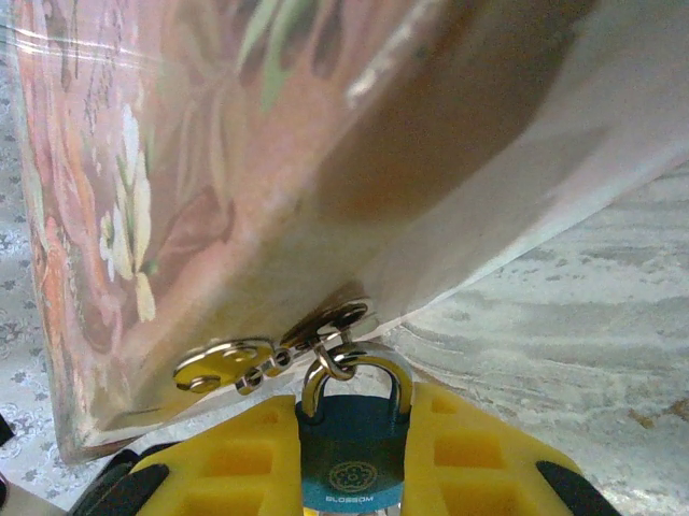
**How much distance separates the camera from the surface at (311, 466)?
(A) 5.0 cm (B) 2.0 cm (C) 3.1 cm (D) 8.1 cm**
(D) 8.1 cm

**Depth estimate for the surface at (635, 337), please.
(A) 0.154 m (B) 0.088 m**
(B) 0.088 m

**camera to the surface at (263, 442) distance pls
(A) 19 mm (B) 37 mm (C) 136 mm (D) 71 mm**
(D) 71 mm

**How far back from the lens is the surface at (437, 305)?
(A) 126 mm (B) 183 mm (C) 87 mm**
(A) 126 mm

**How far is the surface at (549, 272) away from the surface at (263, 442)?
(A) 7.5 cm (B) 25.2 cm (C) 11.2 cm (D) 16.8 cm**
(A) 7.5 cm

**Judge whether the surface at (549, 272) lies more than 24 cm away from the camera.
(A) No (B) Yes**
(A) No

